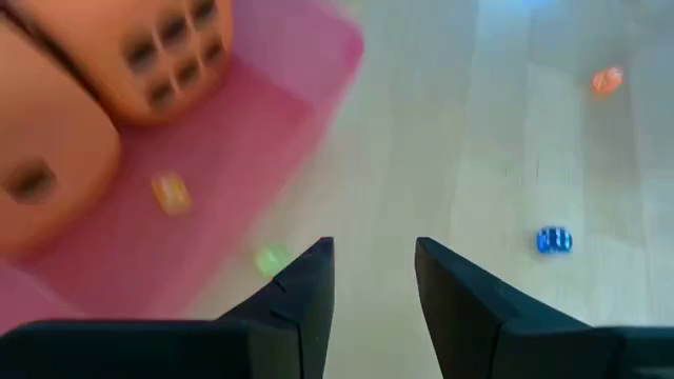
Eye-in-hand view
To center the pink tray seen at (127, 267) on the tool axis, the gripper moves 133 millimeters left and 52 millimeters down.
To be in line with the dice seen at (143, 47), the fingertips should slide 101 millimeters left.
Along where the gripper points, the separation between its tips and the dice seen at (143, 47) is 73 millimeters.
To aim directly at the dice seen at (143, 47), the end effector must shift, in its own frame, up.
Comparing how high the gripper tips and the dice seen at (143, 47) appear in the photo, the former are lower.
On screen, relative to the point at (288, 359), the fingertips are higher.
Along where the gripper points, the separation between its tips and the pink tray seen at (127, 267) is 72 millimeters.
